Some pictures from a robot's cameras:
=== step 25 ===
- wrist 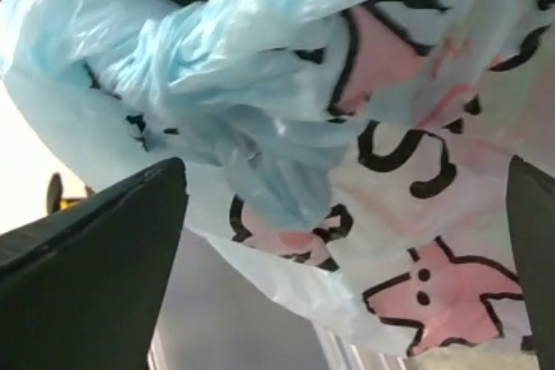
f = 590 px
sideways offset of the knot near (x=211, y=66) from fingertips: left 23 mm
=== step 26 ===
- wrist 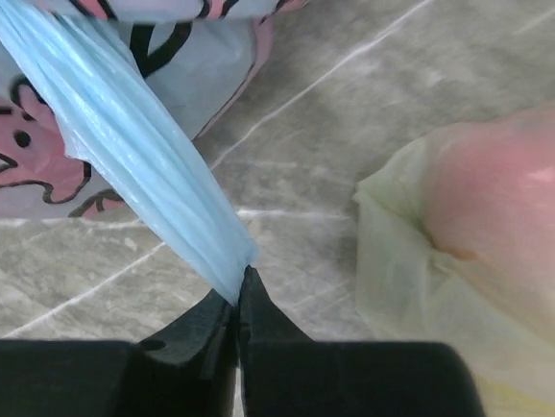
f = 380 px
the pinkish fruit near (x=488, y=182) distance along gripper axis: 37 mm
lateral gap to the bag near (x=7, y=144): left 63 mm
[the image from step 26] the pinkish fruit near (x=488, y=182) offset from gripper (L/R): right 105 mm
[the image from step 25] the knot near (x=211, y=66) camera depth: 111 mm
